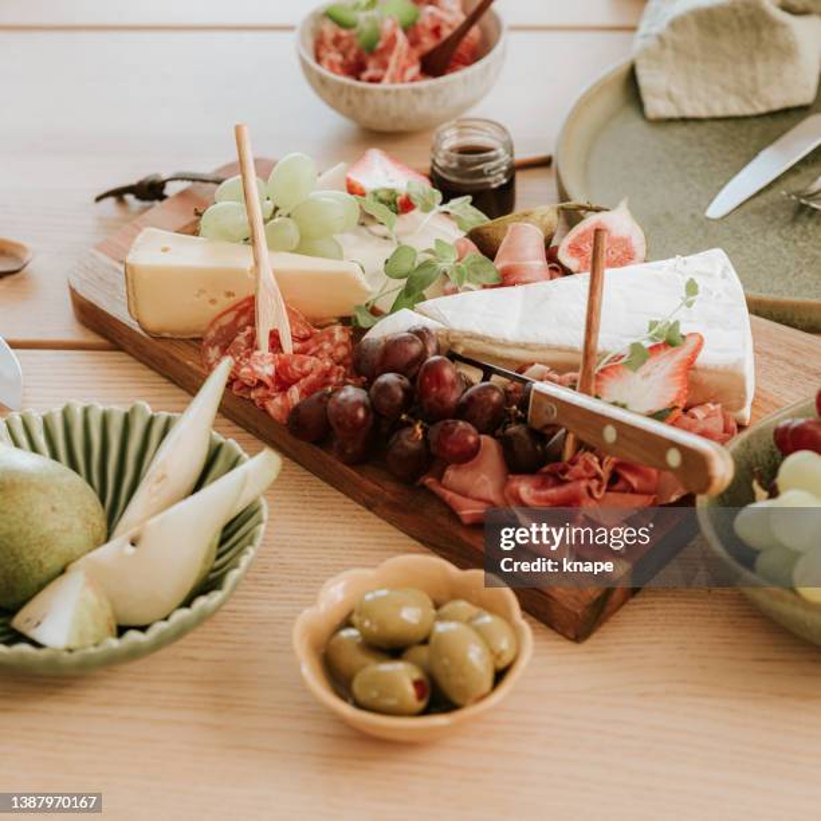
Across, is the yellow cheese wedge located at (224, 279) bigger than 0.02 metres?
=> yes
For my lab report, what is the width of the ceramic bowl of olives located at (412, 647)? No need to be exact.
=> 0.08 metres
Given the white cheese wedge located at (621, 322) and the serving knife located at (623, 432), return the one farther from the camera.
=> the white cheese wedge
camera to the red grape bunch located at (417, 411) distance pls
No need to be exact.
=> 0.75 metres
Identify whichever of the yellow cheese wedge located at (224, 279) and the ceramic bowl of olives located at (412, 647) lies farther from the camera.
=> the yellow cheese wedge
